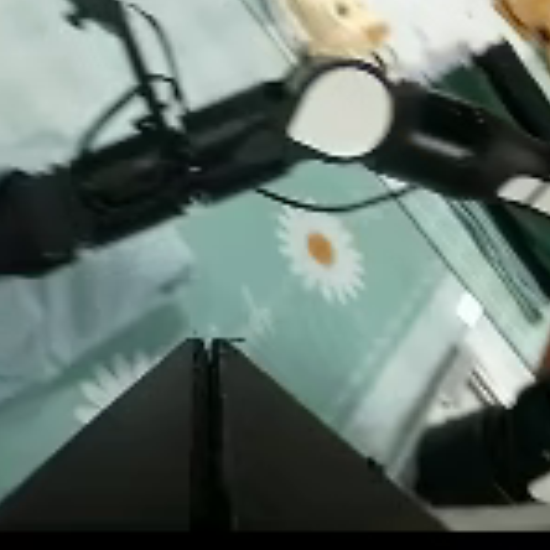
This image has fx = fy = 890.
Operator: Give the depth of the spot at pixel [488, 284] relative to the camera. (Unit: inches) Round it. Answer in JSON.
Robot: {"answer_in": 42}
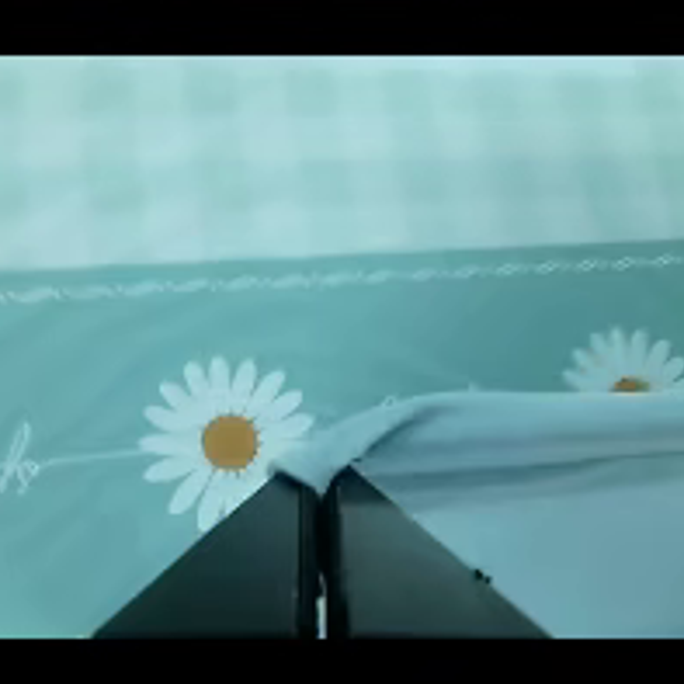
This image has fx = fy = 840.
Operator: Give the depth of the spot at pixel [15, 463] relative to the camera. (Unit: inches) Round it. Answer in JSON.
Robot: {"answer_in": 21}
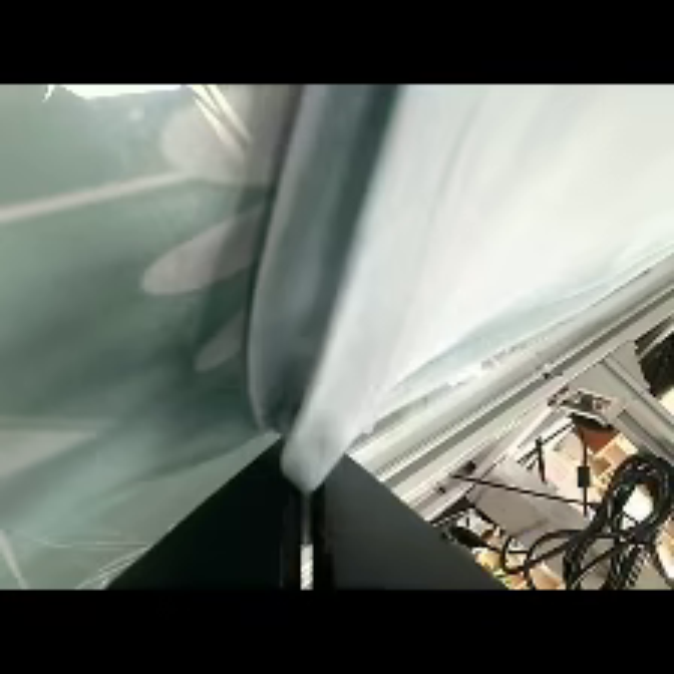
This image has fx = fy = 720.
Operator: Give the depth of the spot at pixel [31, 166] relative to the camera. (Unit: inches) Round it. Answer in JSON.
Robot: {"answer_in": 3}
